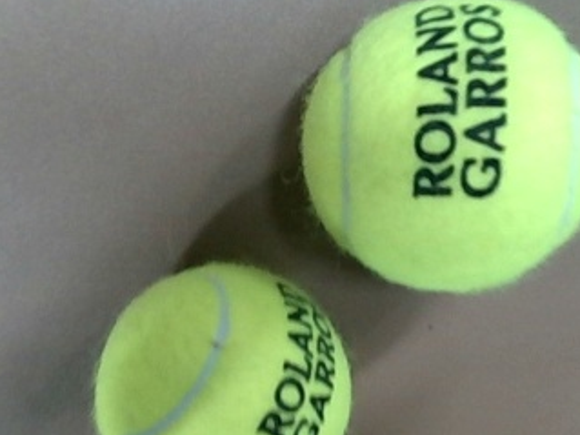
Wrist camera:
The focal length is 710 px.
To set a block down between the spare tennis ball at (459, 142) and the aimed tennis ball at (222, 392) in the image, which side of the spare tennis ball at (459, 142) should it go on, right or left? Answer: left
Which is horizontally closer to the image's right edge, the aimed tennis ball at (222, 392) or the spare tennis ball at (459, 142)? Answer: the spare tennis ball
